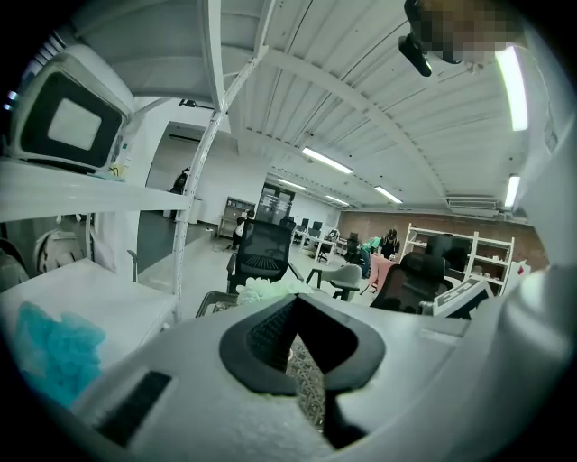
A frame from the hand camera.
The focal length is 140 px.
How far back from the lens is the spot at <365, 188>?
389.8 cm

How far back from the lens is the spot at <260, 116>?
222.2 cm

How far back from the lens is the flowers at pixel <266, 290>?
22.1 cm

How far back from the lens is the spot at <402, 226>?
375.2 cm

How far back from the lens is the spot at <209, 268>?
201.0 cm

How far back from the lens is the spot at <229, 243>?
359.6 cm

